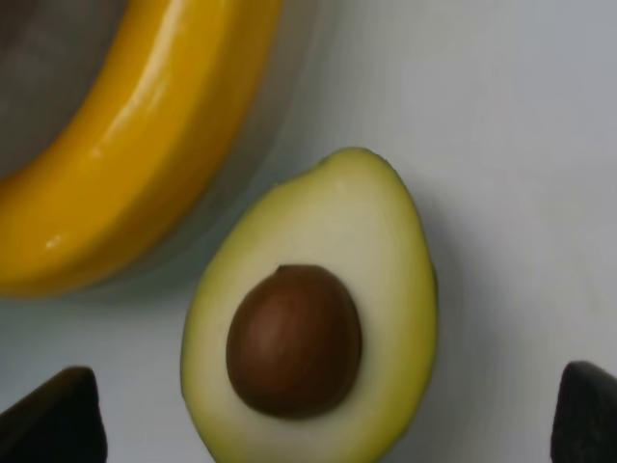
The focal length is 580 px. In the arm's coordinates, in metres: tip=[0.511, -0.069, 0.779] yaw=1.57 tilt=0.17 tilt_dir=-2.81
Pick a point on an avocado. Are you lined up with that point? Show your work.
Avocado: at (312, 324)
Where the gripper would land: (329, 367)
Offset right in the picture ≈ -0.004 m
Offset up in the picture ≈ 0.009 m
Picture right, in the arm's axes = (cos(yaw), sin(yaw)) = (cos(1.57), sin(1.57)) = (0.001, 1.000)
Picture up, in the arm's axes = (-sin(yaw), cos(yaw)) = (-1.000, 0.001)
Move = offset right × picture right + offset up × picture up = -0.004 × (0.001, 1.000) + 0.009 × (-1.000, 0.001) = (-0.009, -0.004) m
Target = tip + move = (0.511, -0.069) + (-0.009, -0.004) = (0.502, -0.073) m
Distance to move = √((-0.009)² + (-0.004)²) = 0.010 m
Lined up (within 0.02 m)? 0.010 < 0.02, so yes
